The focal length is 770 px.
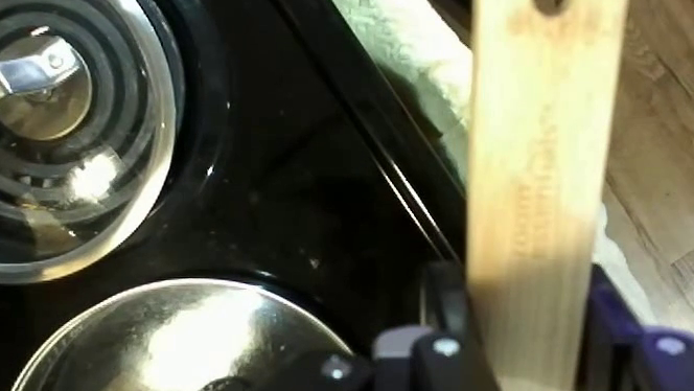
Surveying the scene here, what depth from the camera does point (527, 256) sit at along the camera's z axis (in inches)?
5.79

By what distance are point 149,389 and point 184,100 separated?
15.6cm

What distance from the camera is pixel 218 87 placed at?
41.9 centimetres

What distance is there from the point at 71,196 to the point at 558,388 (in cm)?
31.8

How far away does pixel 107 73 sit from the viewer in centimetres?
40.9

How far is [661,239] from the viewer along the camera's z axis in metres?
1.389

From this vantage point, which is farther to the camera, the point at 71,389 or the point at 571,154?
the point at 71,389

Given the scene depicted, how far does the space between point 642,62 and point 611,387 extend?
4.486ft

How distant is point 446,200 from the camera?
1.363 feet

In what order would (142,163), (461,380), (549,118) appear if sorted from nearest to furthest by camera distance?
(461,380), (549,118), (142,163)

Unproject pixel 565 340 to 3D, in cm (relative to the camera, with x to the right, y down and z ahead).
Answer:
(4.4, 2.9, 15.2)

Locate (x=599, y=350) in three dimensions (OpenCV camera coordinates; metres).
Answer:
(0.050, 0.031, 0.147)

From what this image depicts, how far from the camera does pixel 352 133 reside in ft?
1.379

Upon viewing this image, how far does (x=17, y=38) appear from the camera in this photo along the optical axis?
1.348 ft

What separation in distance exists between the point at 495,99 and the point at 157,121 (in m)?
0.295

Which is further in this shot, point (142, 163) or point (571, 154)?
point (142, 163)

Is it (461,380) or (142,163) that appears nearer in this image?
(461,380)

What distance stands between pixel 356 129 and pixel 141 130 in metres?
0.113

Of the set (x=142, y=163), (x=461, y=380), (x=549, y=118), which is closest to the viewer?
(x=461, y=380)

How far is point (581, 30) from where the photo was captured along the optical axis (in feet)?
0.422

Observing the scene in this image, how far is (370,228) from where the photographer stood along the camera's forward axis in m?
0.421

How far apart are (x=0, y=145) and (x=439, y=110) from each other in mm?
255

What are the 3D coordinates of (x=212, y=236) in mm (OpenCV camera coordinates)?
(-73, 23, 421)
